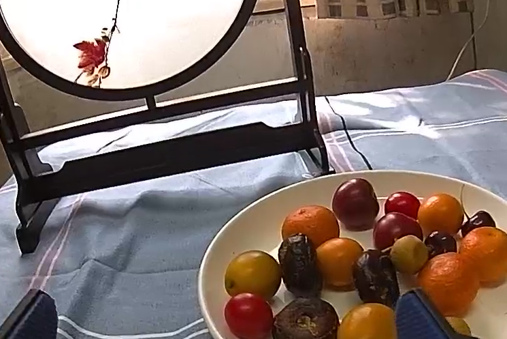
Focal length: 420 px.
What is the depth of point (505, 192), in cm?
35.7
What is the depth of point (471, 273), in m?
0.23
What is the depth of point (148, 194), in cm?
48.0
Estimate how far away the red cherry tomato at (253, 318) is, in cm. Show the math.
True size ≈ 3.1 cm
Opposite edges: (224, 314), (273, 322)
Size in pixels = sqrt((273 - 224)^2 + (322 - 314)^2) = 50 px
Distance from the camera = focal length * true size / size in pixels = 420 * 3.1 / 50 = 26.0 cm
